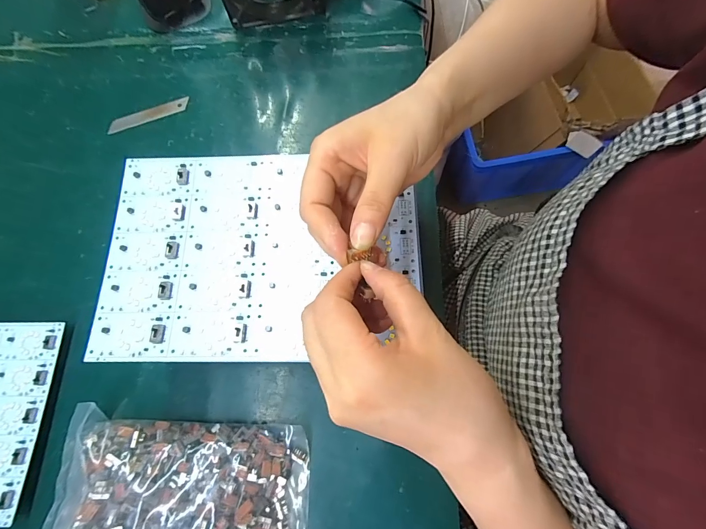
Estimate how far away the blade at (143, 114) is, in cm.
41.4
